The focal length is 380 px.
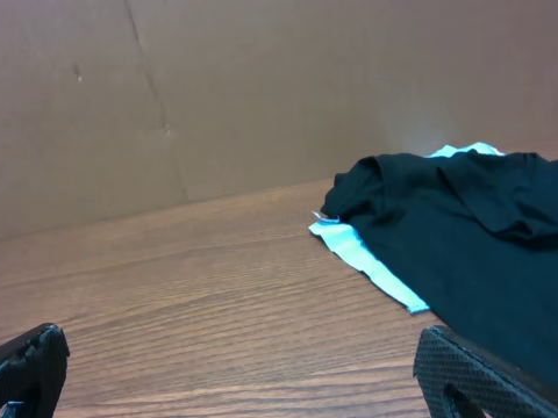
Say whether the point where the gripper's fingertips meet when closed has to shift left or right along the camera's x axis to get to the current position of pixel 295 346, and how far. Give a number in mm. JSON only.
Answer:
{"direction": "right", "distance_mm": 24}

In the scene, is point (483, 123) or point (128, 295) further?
point (483, 123)

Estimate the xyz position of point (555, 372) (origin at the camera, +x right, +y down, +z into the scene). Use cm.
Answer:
(18.3, 10.9, 27.0)

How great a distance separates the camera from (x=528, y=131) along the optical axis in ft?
2.102

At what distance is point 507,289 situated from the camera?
333 mm

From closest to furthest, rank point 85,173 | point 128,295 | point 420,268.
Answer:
point 420,268
point 128,295
point 85,173

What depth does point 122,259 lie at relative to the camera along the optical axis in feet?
1.648

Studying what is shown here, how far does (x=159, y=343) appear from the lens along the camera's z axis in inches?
13.88

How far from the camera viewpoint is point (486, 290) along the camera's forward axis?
33.7 cm

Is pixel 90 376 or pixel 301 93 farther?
pixel 301 93

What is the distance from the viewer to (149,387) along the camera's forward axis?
30.7 centimetres

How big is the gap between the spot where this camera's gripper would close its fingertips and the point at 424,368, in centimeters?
4.5

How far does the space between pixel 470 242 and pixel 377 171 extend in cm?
13.5

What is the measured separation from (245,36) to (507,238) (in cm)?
40.3

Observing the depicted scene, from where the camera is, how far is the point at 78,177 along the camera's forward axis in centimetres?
58.4

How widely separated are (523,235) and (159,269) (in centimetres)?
39.0

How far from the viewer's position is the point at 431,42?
1.837ft

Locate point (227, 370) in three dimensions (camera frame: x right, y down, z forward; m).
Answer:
(-0.044, 0.136, 0.314)

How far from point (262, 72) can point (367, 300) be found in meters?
0.355

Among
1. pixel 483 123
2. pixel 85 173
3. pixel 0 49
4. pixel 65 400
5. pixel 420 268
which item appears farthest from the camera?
pixel 483 123

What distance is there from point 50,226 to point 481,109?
73.5 cm

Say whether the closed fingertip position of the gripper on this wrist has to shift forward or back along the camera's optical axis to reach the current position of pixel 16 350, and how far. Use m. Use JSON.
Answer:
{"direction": "back", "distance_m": 0.023}

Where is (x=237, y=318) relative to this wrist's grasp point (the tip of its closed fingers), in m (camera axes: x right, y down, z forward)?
(-0.031, 0.073, 0.274)

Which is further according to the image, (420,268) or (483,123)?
(483,123)

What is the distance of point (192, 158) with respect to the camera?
594 millimetres

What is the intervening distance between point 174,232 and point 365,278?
0.948 feet

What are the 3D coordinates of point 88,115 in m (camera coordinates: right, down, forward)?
(-0.288, -0.142, 0.542)
